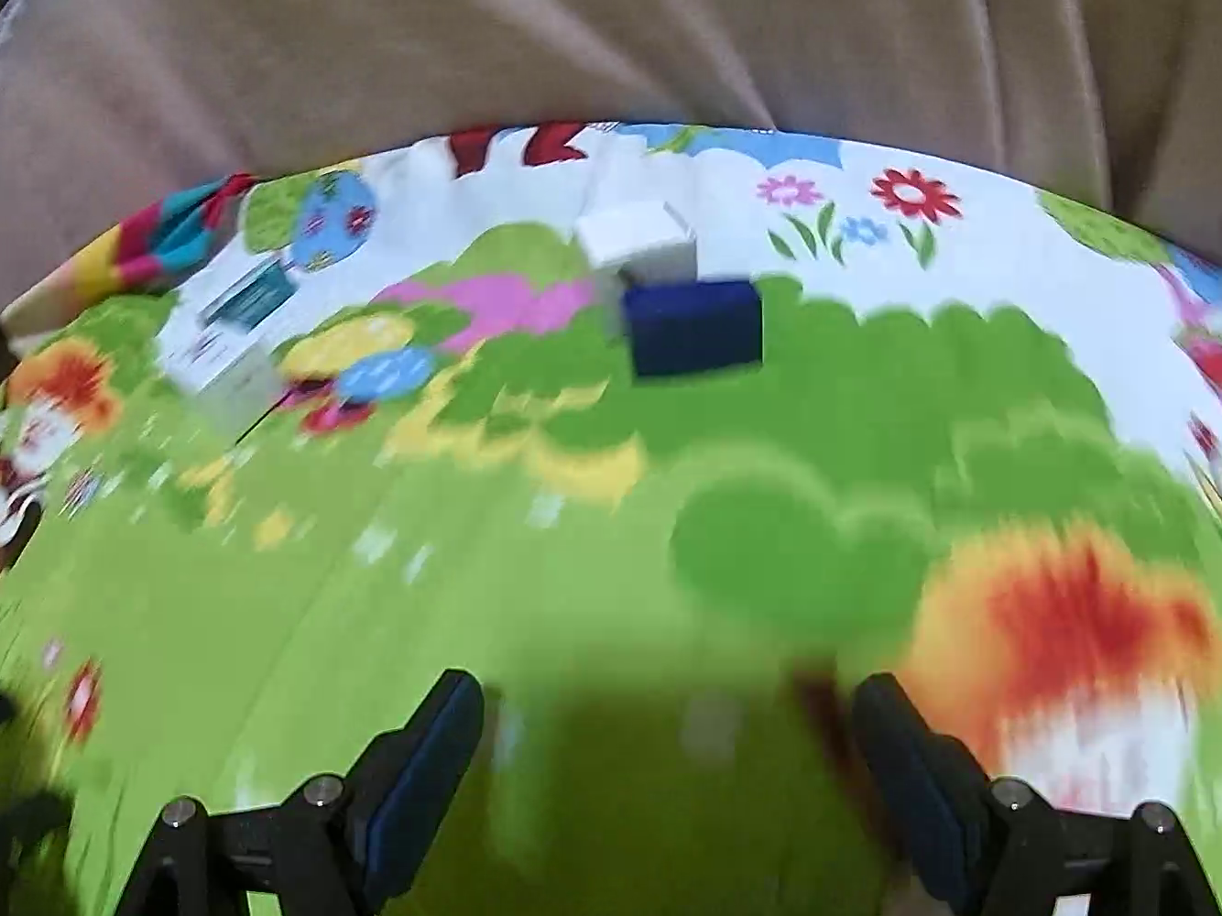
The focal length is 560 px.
Q1. what length is the dark blue box near column 679, row 326
A1. 4.7 cm.

Q2. Give the depth of the small box near column 226, row 372 relative to the camera.
A2. 19.0 cm.

Q3. Which sits closer to the camera, the cartoon-print cloth or the dark blue box near column 679, row 326, in this frame?
A3. The cartoon-print cloth.

Q4. Can you measure the small box near column 226, row 372 to the cartoon-print cloth near column 1035, row 463?
A4. 32.3 cm.

